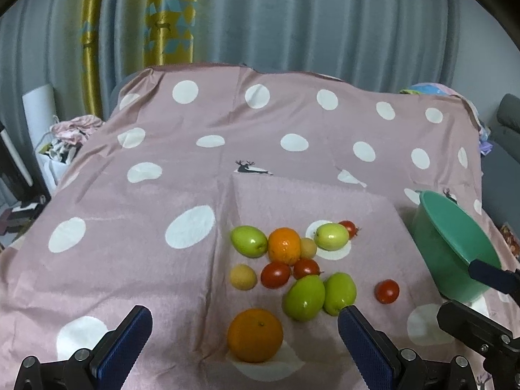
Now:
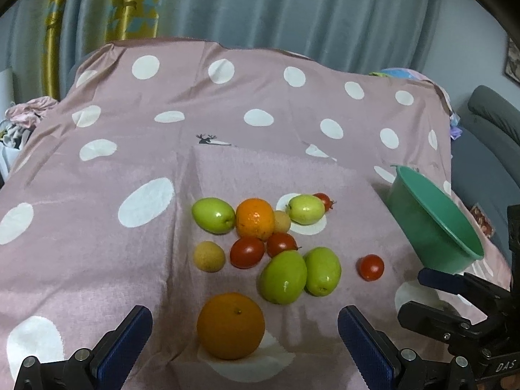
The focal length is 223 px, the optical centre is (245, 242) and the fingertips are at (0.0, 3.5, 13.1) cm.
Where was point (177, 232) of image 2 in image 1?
[216, 255]
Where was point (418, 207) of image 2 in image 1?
[437, 234]
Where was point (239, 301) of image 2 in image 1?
[263, 315]
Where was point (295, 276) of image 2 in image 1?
[313, 297]
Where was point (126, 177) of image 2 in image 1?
[172, 201]
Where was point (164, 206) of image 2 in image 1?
[206, 232]
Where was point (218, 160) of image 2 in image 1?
[255, 189]
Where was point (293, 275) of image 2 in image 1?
[312, 296]
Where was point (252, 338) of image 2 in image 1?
[271, 346]
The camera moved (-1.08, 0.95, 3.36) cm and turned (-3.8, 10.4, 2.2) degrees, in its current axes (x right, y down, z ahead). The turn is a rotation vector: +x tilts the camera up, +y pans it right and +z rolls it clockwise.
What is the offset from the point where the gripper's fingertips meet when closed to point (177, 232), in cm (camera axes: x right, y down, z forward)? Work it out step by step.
Same point in image 1: (216, 255)
Lens distortion: too large to triangulate
Estimated depth ≈ 18.7 cm
Right of the camera ≈ -5.9 cm
Down from the camera ≈ -0.8 cm
From the fingertips = (right, down, depth) - fingertips = (-5.9, -0.8, 18.7) - (0.0, 3.5, 13.1) = (-5.9, -4.3, 5.6) cm
Between the fingers? no
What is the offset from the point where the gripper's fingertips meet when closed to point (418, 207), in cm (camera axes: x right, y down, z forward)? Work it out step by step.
Same point in image 1: (437, 234)
Lens distortion: too large to triangulate
Estimated depth ≈ 21.0 cm
Right of the camera ≈ 21.4 cm
Down from the camera ≈ -4.3 cm
From the fingertips = (right, down, depth) - fingertips = (21.4, -4.3, 21.0) - (0.0, 3.5, 13.1) = (21.4, -7.8, 7.9) cm
Between the fingers? no
